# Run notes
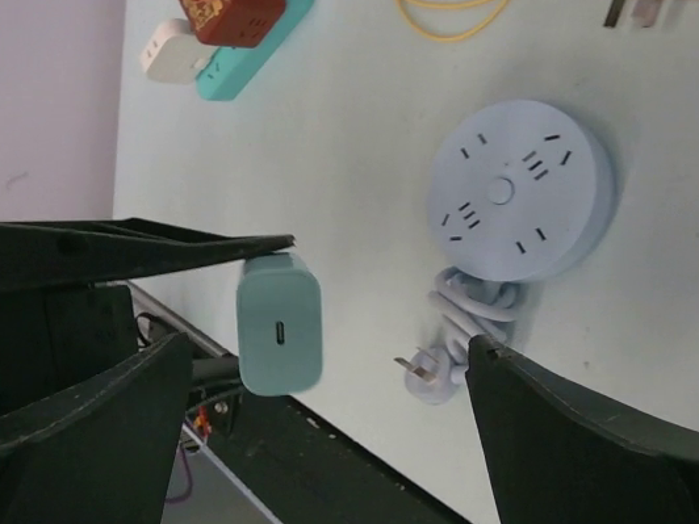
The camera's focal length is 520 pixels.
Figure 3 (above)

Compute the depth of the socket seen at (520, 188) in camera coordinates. ~28.0 centimeters.
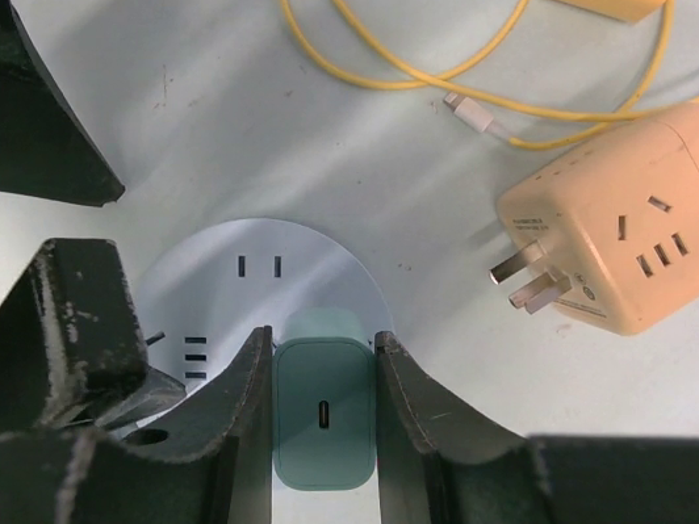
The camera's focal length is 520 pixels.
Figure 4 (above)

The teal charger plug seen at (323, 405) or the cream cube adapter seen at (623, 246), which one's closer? The teal charger plug.
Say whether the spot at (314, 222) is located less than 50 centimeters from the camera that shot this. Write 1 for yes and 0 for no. 1
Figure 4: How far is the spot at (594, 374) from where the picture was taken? ~22.1 centimeters.
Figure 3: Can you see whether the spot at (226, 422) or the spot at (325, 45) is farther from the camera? The spot at (226, 422).
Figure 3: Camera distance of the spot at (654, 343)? ~26.5 centimeters.
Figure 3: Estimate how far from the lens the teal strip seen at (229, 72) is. ~47.3 centimeters.
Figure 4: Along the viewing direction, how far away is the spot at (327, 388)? ~13.0 centimeters.
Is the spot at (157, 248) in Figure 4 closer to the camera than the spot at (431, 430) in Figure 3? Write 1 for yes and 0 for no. 1
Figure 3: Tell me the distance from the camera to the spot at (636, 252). ~27.0 centimeters.
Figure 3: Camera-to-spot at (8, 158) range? ~66.6 centimeters.
